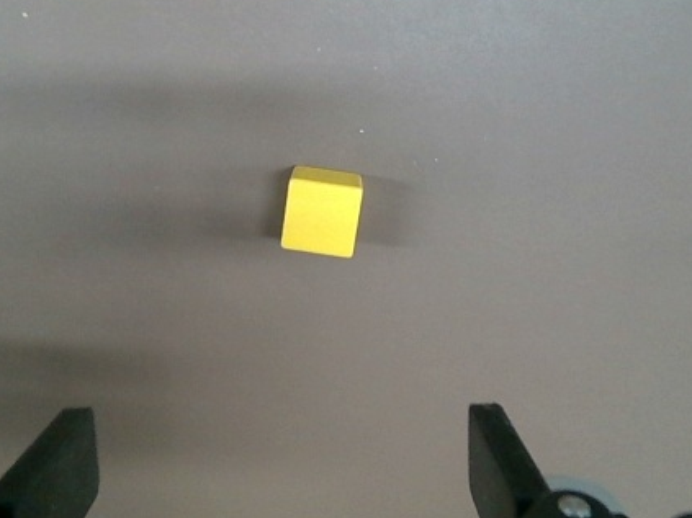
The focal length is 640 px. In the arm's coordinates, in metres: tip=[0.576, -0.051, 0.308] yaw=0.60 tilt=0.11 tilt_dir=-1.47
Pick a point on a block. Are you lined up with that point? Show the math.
Block: pixel (321, 211)
Going straight down, the gripper lands at: (325, 192)
Offset right in the image ≈ -0.003 m
Offset up in the image ≈ -0.014 m
Image right, in the arm's axes = (cos(yaw), sin(yaw)) = (cos(0.60), sin(0.60)) = (0.825, 0.565)
Image up, in the arm's axes = (-sin(yaw), cos(yaw)) = (-0.565, 0.825)
Move = offset right · image right + offset up · image up = -0.003 · (0.825, 0.565) + (-0.014) · (-0.565, 0.825) = (0.005, -0.013) m
Goal = tip + move = (0.576, -0.051) + (0.005, -0.013) = (0.581, -0.064) m
Distance to move = √(0.005² + (-0.013)²) = 0.014 m
Lined up (within 0.02 m)? 0.014 < 0.02, so yes
